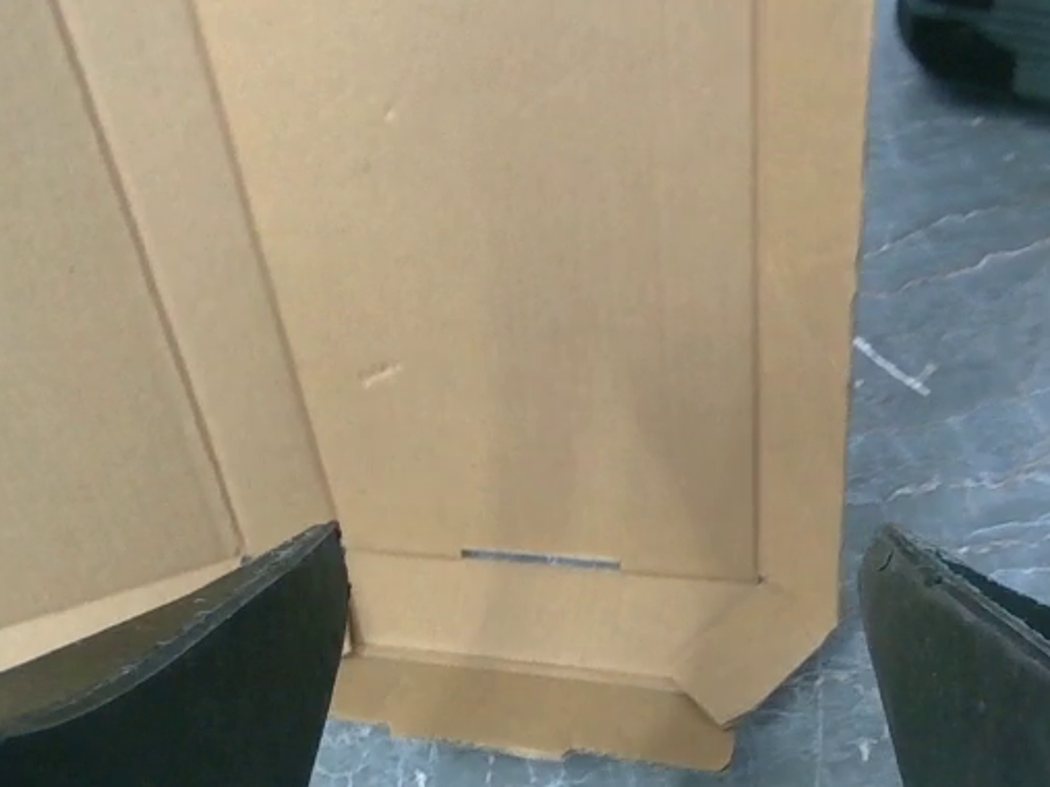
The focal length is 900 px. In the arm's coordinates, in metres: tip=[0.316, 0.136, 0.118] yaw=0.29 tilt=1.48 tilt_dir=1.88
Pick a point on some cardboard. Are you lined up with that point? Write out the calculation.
Cardboard: pixel (282, 237)
Where the gripper would land if it went straight down: (686, 727)
Error right in the picture ~ -0.087 m
Error up in the picture ~ 0.104 m
Picture right, in the arm's axes = (cos(yaw), sin(yaw)) = (cos(0.29), sin(0.29)) = (0.958, 0.286)
Picture up, in the arm's axes = (-sin(yaw), cos(yaw)) = (-0.286, 0.958)
Move = error right * picture right + error up * picture up = -0.087 * (0.958, 0.286) + 0.104 * (-0.286, 0.958) = (-0.113, 0.075) m
Target = tip + move = (0.316, 0.136) + (-0.113, 0.075) = (0.203, 0.211) m
Length of the move = sqrt((-0.113)**2 + 0.075**2) = 0.136 m
Lined up (within 0.02 m)? 0.136 >= 0.02, so no
